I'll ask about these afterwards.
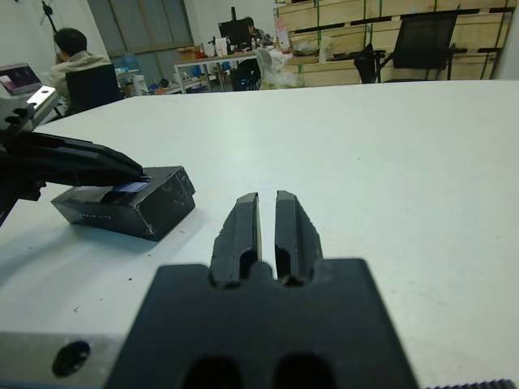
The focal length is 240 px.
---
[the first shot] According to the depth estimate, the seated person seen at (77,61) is 1.8 m from the camera.
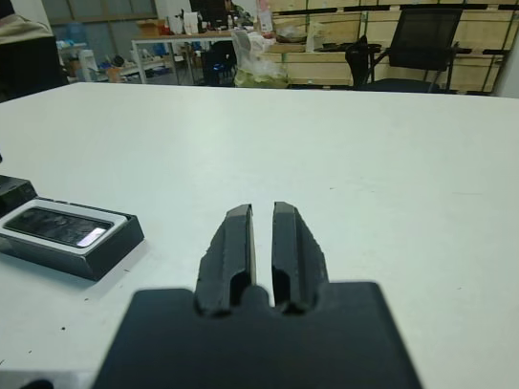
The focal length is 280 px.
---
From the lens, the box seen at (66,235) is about 0.2 m away.
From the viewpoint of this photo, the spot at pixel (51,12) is 3.9 m away.
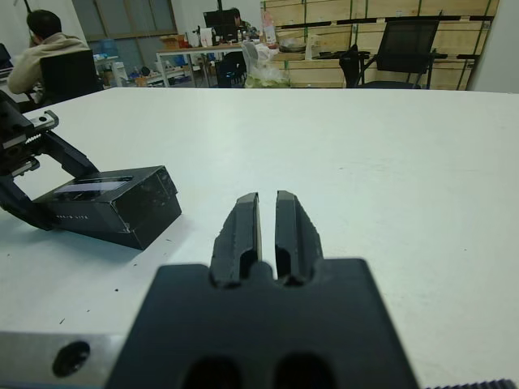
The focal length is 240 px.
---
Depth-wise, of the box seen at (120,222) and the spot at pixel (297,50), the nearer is the box seen at (120,222).
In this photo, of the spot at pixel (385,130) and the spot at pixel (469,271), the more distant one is the spot at pixel (385,130).
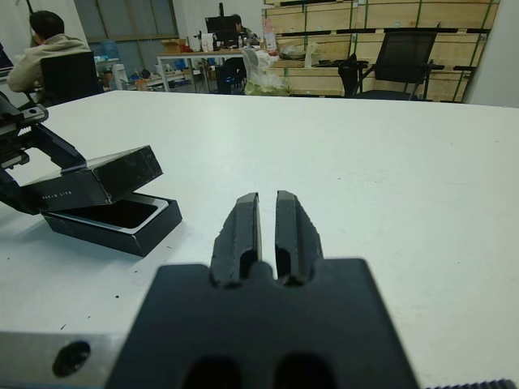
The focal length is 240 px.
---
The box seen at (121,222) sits 0.2 m from the camera.
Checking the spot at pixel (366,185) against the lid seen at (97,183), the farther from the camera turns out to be the spot at pixel (366,185).
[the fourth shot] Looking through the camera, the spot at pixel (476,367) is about 0.1 m away.
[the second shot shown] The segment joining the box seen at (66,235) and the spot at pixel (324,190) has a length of 0.2 m.
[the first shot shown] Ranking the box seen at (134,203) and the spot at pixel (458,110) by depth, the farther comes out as the spot at pixel (458,110).
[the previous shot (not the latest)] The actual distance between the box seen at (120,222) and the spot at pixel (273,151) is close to 0.2 m.
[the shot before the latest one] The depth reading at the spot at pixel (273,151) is 0.3 m.
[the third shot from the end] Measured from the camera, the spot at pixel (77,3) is 4.2 m away.
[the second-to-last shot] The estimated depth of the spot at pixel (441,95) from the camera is 0.5 m.
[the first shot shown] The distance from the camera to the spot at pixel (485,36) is 1.9 m.
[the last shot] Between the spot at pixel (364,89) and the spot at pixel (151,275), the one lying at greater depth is the spot at pixel (364,89).
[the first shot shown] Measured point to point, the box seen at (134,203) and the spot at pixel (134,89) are 4.6 m apart.
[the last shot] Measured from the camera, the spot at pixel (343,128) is 0.4 m away.
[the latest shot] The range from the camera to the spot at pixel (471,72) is 2.0 m.
